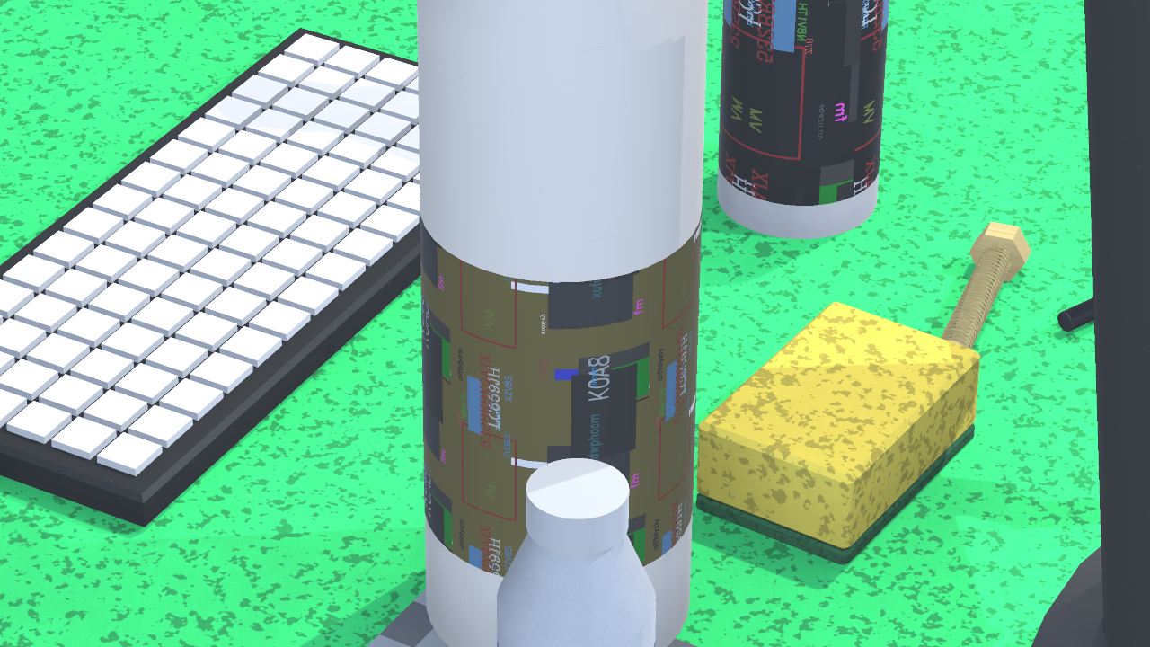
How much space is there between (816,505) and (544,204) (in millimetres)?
198

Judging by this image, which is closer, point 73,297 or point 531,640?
point 531,640

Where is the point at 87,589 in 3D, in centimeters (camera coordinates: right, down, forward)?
(-16.3, 8.9, 133.5)

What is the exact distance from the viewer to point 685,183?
1.215 metres

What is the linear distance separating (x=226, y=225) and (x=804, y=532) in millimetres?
274

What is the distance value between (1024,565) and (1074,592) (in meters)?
0.244

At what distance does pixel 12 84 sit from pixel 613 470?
52.2cm

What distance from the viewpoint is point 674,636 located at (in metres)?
1.314

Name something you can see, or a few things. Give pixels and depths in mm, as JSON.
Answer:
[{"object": "keyboard", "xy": [210, 277], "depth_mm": 1465}]

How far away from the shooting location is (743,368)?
1447mm

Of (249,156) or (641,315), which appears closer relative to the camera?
(641,315)

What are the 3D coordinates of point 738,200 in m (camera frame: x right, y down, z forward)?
(0.063, -0.047, 1.523)

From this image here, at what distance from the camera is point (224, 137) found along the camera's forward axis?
154.6 cm

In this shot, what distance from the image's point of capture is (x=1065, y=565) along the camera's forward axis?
1350mm

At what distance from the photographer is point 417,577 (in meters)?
1.342

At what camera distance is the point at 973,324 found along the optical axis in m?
1.449

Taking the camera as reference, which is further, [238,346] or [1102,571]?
[238,346]

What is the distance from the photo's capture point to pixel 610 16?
3.830 feet
